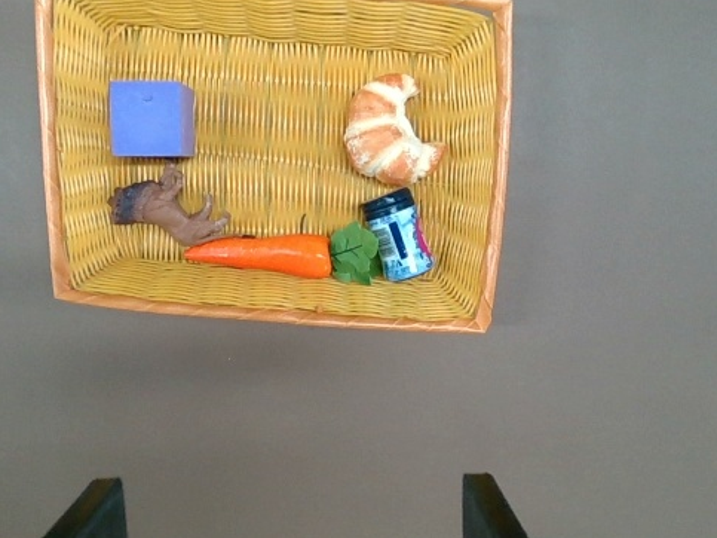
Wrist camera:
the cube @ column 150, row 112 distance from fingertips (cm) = 41
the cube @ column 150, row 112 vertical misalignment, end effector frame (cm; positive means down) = -16
